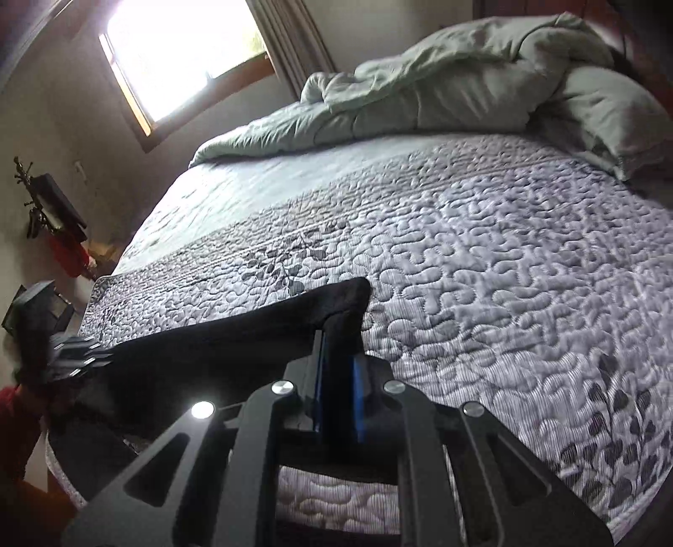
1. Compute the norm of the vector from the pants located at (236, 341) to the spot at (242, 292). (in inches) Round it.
9 inches.
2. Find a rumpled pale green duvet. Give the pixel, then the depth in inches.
(463, 83), 15 inches
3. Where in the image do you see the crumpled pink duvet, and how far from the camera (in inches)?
The camera can't see the crumpled pink duvet from here.
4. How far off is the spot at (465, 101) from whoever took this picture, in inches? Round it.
16 inches.
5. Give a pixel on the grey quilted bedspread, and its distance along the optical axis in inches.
(504, 273), 9 inches
